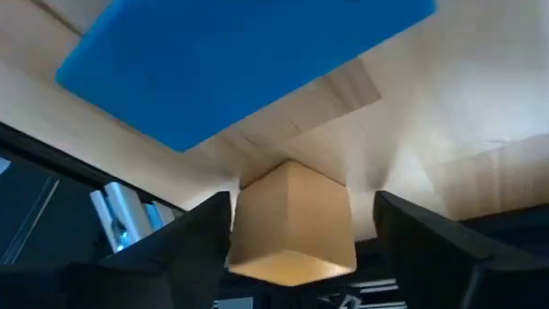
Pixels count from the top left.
the blue block at x=245, y=51 depth value:
4.8 cm
3D dist the spot at x=38, y=56 to the blue block at x=245, y=51:
5.2 cm
distance from the spot at x=481, y=57 to the spot at x=101, y=210:
13.1 cm
depth order the spot at x=429, y=56 vs the spot at x=101, y=210 - farther:
the spot at x=101, y=210
the spot at x=481, y=57 camera depth:
6.2 cm
